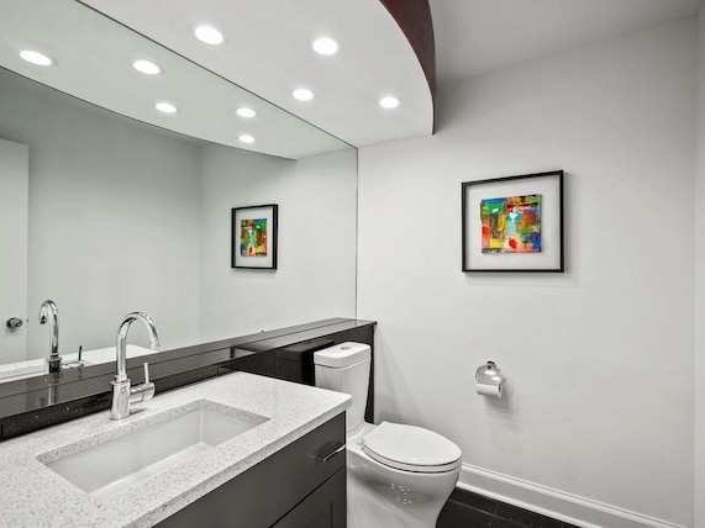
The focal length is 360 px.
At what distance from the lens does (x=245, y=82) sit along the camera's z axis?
176cm

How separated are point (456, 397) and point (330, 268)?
119 cm

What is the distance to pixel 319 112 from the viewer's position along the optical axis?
212 cm

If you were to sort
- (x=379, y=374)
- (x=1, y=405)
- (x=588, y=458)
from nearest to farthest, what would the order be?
1. (x=1, y=405)
2. (x=588, y=458)
3. (x=379, y=374)

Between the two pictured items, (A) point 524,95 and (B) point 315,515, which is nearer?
(B) point 315,515

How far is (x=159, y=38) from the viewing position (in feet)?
4.69

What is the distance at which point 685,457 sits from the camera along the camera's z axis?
1681 millimetres

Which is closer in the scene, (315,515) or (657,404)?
(315,515)

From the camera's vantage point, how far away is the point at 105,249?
137cm

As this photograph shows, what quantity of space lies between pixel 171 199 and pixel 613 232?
2.15 m

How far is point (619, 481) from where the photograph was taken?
1820mm

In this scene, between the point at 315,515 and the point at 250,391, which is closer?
the point at 315,515

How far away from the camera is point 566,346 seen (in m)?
1.95

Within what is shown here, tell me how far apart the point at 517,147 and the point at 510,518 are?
208 cm

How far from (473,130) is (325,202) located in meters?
1.08

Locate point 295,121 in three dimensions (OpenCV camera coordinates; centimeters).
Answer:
(-35, -87, 223)

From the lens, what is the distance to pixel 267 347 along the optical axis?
1.82 m

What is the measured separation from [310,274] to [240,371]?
952 mm

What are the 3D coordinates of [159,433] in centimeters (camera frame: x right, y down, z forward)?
(-62, 55, 120)

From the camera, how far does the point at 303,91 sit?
1.86 meters

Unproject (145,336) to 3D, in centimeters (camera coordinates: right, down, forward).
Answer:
(-86, 30, 153)

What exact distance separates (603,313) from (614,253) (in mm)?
321

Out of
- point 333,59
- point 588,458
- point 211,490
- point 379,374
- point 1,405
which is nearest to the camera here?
point 211,490
